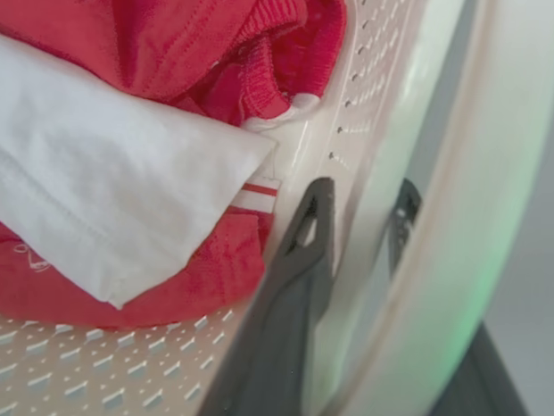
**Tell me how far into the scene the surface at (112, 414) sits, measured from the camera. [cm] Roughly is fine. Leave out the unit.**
17

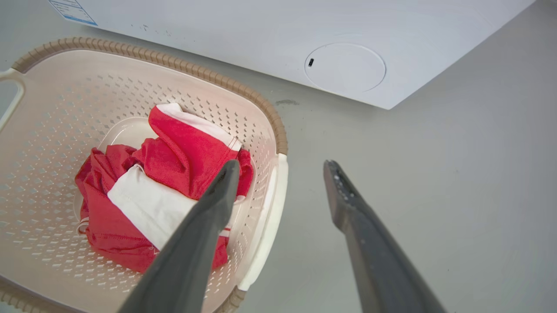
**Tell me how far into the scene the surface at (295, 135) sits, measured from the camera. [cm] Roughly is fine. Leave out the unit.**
38

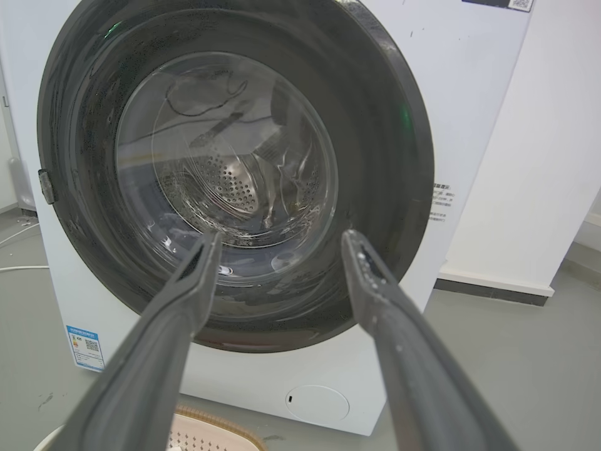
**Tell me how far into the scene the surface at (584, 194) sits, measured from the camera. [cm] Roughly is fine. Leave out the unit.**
82

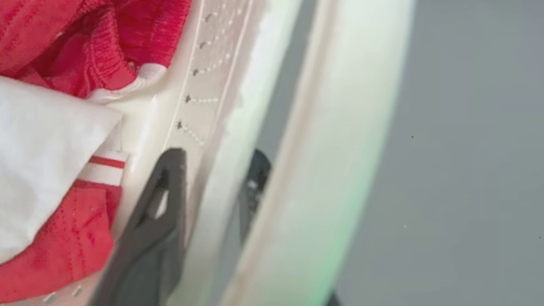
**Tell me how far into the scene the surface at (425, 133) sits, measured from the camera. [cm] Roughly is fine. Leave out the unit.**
47

